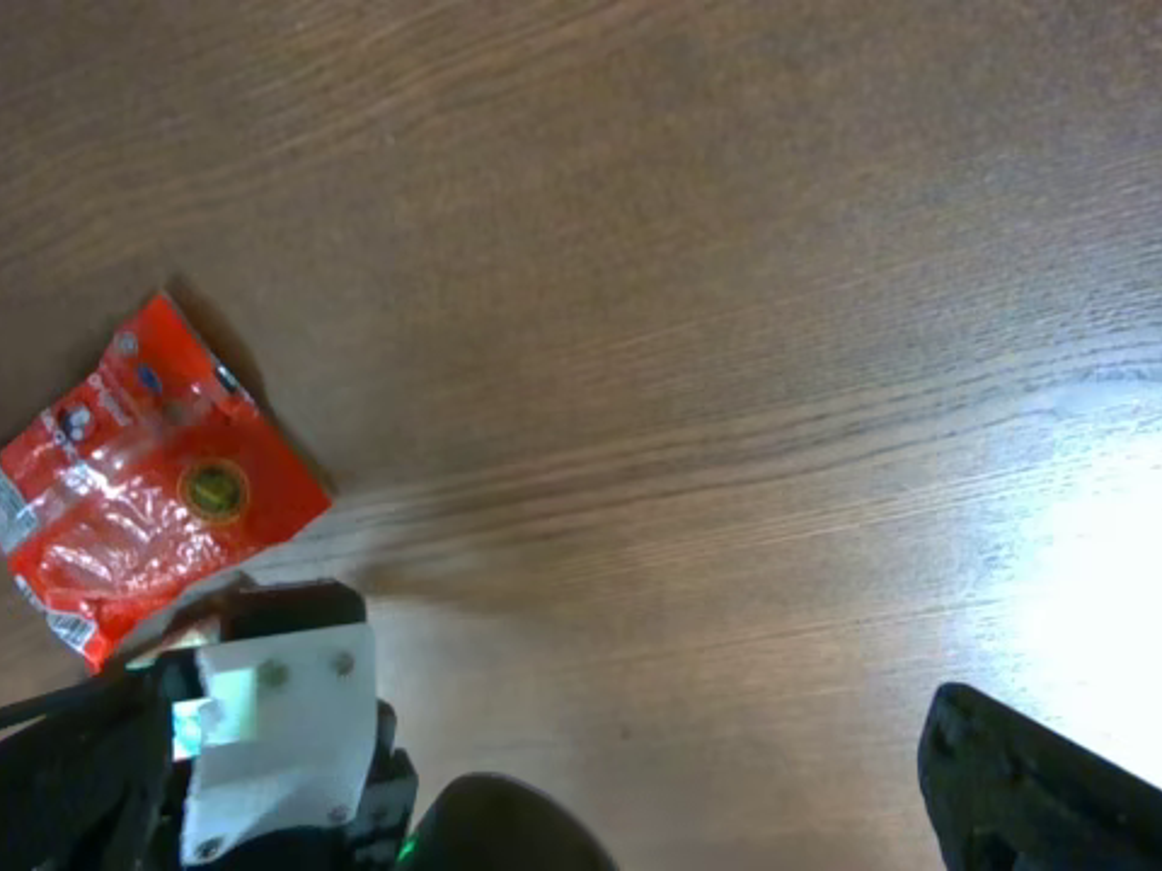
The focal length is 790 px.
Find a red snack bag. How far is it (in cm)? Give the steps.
Position in the image: (148, 485)
Opposite edges: (62, 399), (201, 577)
Size in the image = sqrt((201 - 62)**2 + (577 - 399)**2) = 226 px
Physical size ~ 10.0 cm
Distance from the camera = focal length * physical size / size in the image = 790 * 10.0 / 226 = 35.0 cm
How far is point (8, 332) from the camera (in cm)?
35.4
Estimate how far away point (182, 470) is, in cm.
34.1
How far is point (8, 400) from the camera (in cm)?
36.7
